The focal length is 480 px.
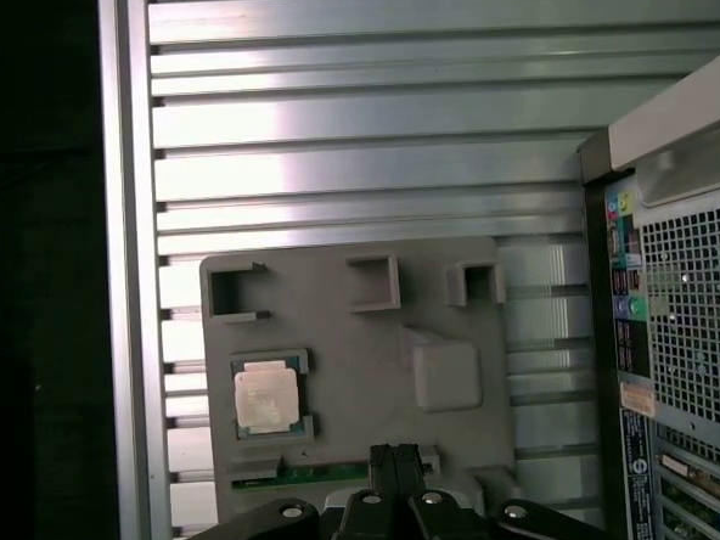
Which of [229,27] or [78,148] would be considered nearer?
[229,27]

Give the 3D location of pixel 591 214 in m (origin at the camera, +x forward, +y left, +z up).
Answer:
(0.344, -0.166, 0.040)

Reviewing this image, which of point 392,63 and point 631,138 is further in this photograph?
point 392,63

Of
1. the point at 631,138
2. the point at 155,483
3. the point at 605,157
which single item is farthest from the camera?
the point at 155,483

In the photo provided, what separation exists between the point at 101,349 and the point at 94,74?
2.226 ft

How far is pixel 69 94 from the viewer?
119.0 centimetres

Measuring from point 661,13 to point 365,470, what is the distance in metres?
0.41

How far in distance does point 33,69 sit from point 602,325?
4.610 ft

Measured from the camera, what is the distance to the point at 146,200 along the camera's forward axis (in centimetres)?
35.9

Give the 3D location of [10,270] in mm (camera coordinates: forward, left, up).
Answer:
(1183, 863, -2)

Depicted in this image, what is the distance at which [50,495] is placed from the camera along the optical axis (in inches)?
45.39

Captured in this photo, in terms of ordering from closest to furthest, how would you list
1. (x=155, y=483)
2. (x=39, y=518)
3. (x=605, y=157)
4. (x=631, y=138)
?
(x=631, y=138) → (x=605, y=157) → (x=155, y=483) → (x=39, y=518)

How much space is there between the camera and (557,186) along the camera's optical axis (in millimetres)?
363

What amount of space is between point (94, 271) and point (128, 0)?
3.170 feet

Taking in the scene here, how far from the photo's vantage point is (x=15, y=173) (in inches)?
46.87

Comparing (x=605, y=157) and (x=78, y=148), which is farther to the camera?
(x=78, y=148)

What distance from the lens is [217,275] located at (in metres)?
0.33

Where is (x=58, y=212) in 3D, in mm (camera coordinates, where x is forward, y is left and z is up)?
(1186, 743, 143)

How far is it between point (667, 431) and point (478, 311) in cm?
13.8

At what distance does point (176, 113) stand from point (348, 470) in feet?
0.95

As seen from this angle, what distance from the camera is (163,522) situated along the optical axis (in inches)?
13.74

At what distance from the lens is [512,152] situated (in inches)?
14.30

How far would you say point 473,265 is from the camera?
31.6 centimetres
